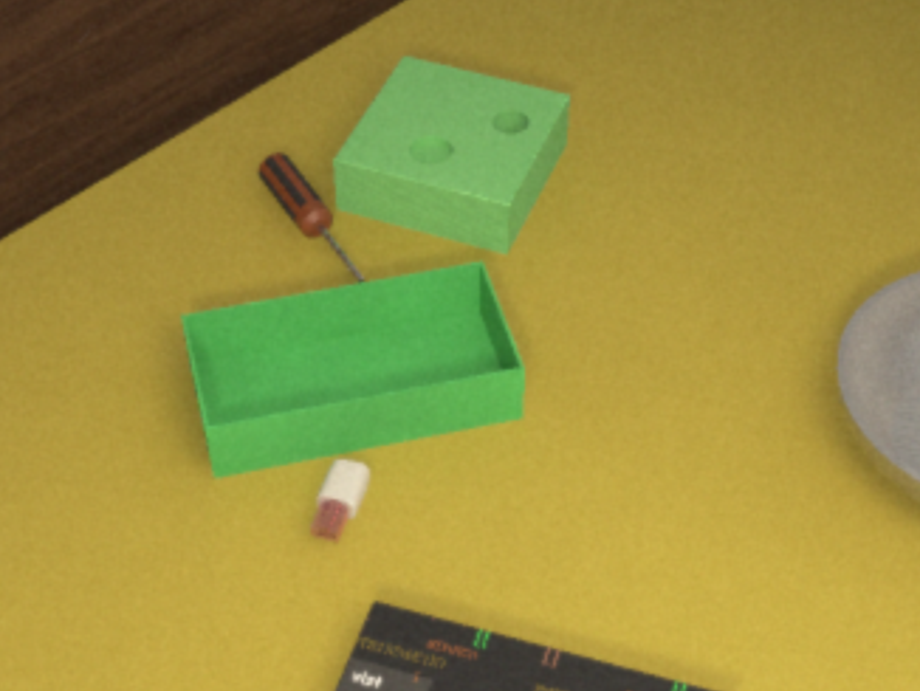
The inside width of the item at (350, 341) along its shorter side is 2.6 inches.
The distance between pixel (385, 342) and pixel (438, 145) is 4.5 inches.
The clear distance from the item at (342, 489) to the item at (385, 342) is 0.4 inches.
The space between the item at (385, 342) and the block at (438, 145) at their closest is 1.6 inches.
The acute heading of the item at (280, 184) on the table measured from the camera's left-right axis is 60 deg.
